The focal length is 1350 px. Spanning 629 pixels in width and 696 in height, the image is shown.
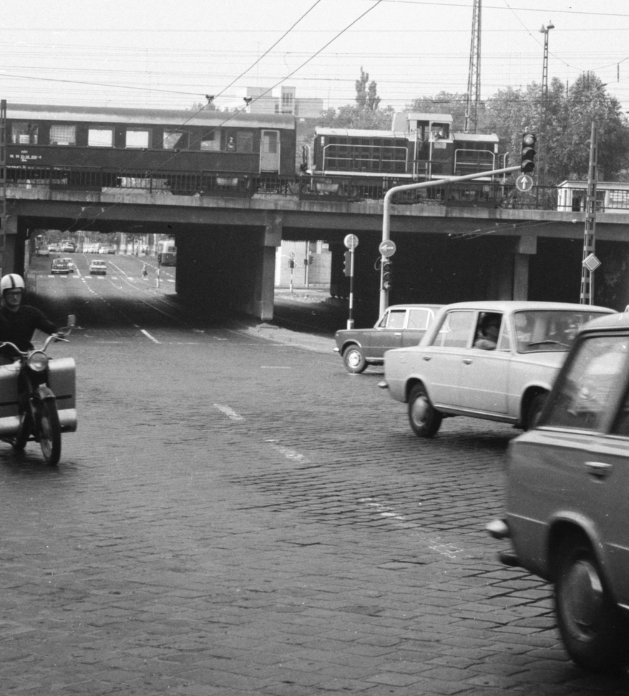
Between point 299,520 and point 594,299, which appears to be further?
point 594,299

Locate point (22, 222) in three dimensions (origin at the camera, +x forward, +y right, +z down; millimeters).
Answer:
(69459, -14966, -6445)

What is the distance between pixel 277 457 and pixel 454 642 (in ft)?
23.9

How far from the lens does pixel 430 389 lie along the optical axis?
15663 millimetres

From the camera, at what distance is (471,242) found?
62.4m

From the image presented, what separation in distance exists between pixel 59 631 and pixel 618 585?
8.63 feet

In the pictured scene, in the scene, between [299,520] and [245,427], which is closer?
[299,520]

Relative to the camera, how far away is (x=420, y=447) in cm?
1489

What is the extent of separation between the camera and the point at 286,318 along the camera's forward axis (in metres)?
64.8

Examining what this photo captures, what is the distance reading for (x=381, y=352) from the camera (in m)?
28.7

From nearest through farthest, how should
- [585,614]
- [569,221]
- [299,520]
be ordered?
1. [585,614]
2. [299,520]
3. [569,221]

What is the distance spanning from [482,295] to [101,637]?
61.2m

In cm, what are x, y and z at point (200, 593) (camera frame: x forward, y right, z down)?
(735, -61, 132)

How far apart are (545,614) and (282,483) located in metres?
4.92

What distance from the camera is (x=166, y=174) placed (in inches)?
2117

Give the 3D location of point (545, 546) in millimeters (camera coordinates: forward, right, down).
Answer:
(6251, 1062, 911)

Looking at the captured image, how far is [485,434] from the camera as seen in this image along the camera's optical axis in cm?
1654

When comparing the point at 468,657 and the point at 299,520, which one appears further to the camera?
the point at 299,520

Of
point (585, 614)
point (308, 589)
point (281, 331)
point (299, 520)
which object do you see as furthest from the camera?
point (281, 331)

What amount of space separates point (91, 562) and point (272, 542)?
4.23 ft

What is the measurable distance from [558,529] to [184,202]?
46.7 m

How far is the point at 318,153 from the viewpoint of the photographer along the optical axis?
5942cm

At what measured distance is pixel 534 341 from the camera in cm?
1456
